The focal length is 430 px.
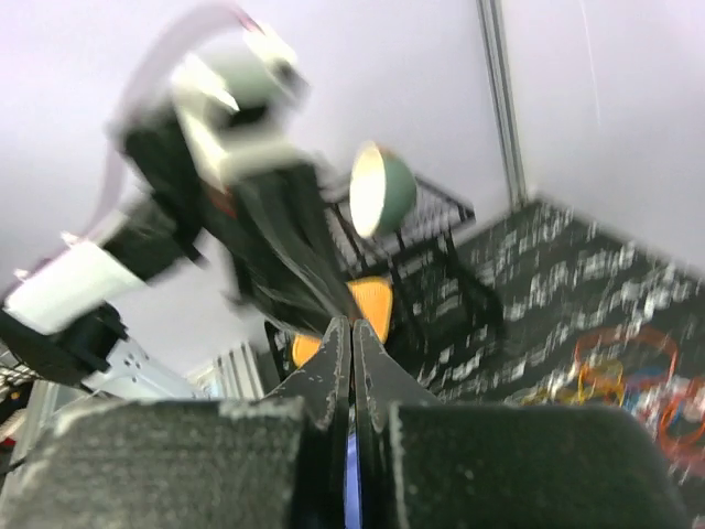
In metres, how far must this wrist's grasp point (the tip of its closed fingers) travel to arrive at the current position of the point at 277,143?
0.154

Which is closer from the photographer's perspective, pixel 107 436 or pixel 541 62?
pixel 107 436

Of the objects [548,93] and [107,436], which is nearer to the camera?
[107,436]

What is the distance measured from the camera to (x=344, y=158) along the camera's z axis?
33.07 inches

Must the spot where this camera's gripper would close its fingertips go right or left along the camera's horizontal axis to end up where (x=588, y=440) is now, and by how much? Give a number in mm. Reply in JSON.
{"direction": "right", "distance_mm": 19}

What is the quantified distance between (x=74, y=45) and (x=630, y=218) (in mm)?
936

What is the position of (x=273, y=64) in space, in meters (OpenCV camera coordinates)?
(-0.046, -0.113, 0.237)

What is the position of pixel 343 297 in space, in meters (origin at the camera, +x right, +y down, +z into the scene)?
(-0.008, 0.015, 0.240)

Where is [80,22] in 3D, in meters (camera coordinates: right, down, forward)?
(-0.383, -0.342, 0.592)

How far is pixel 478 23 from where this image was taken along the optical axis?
803 millimetres

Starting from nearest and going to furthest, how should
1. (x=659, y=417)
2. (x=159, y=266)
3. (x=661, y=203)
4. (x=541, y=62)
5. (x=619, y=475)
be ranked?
(x=619, y=475) < (x=159, y=266) < (x=659, y=417) < (x=661, y=203) < (x=541, y=62)

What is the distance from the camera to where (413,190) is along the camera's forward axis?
2.338ft

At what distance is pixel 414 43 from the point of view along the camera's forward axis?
779 mm

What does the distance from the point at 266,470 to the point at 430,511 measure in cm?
1.2

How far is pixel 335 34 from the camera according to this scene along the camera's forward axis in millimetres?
722

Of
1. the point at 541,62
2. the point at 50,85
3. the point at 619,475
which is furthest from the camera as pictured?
the point at 541,62

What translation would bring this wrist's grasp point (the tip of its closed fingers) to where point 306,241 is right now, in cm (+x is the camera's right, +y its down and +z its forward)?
(-2.7, -3.5, 9.6)

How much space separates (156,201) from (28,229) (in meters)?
0.526

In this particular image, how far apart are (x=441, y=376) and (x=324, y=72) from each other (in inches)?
22.12

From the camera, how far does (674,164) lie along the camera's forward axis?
0.632 metres

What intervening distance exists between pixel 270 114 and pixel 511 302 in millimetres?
660

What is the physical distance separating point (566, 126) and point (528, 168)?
7.38 inches

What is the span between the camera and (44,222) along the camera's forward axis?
2.290ft

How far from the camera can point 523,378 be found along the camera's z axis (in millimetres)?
680

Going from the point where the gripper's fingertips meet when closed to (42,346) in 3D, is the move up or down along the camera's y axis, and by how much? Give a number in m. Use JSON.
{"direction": "down", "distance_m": 0.058}

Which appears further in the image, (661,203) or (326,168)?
(326,168)

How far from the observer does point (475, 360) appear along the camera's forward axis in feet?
2.412
